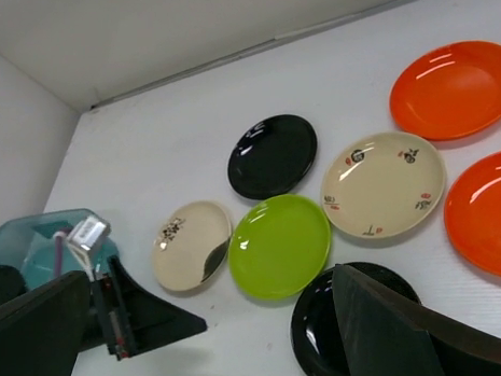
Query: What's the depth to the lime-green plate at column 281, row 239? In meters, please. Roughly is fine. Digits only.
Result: 0.58
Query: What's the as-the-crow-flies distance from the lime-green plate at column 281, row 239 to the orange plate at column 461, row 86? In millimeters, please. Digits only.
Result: 300
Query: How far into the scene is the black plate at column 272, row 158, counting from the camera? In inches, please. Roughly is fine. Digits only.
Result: 26
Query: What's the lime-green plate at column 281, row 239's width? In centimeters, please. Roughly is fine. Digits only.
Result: 15
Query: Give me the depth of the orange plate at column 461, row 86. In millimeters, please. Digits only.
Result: 534
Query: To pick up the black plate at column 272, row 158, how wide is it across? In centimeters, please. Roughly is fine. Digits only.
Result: 15
